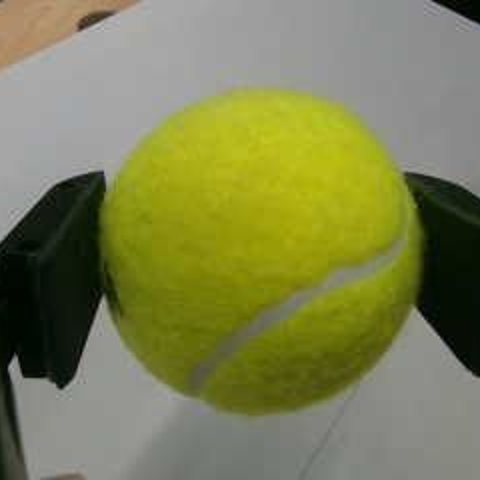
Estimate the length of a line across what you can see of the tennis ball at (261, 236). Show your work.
Actual span ~ 5.2 cm
Edges: (261, 91), (261, 413)
Span in pixels = 413 - 91 = 322 px
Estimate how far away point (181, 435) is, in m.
0.188
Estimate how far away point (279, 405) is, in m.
0.070
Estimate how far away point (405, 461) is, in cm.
19.5
